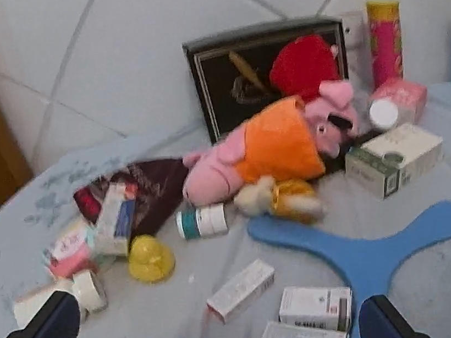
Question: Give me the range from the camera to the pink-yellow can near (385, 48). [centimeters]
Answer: I'd estimate 53.0cm.

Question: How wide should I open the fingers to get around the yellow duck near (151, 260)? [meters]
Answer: About 0.053m.

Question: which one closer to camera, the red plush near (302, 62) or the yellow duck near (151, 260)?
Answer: The yellow duck is in front.

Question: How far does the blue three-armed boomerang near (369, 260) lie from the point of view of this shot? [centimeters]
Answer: Looks like 30.7cm.

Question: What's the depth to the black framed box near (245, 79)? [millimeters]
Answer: It's about 535mm away.

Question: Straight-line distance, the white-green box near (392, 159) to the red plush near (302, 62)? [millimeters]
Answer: Approximately 199mm.

